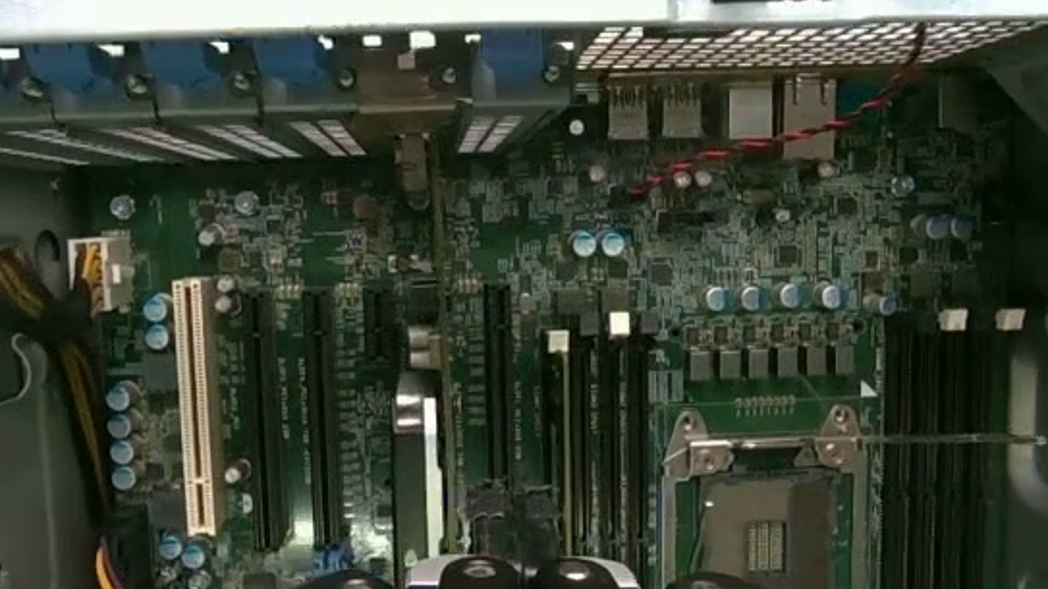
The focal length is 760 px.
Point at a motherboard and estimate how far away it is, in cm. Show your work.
Location: (529, 352)
Endpoints: (106, 367), (890, 352)
Apparent size = sqrt((890 - 106)^2 + (367 - 352)^2) = 784 px
Real size ≈ 27.6 cm
Distance from the camera = focal length * real size / apparent size = 760 * 27.6 / 784 = 26.8 cm
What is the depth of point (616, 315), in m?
0.248
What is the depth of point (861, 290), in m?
0.269
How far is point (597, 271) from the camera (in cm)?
26.4
